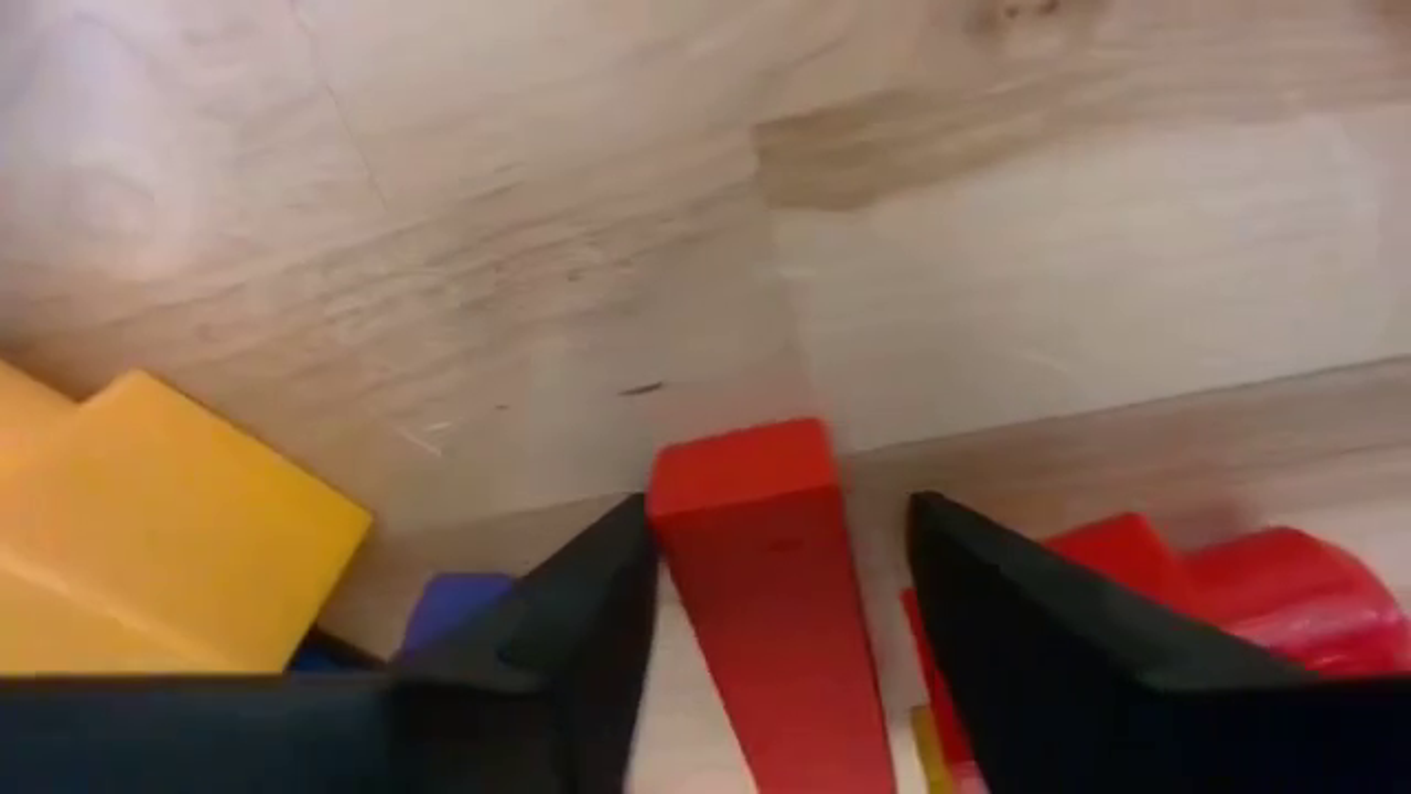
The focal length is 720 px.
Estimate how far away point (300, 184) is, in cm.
8.4
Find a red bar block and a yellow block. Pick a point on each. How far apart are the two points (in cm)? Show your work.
Red bar block: at (746, 495), depth ≈ 8.9 cm
Yellow block: at (179, 543), depth ≈ 8.7 cm
Difference across the image ≈ 7.0 cm
Depth difference = 8.9 - 8.7 = 0.2 cm
Distance = sqrt(difference across the image^2 + depth difference^2) = sqrt(7.0^2 + 0.2^2) = 7.0 cm
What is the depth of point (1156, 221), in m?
0.082
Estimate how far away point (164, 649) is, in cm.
8.3
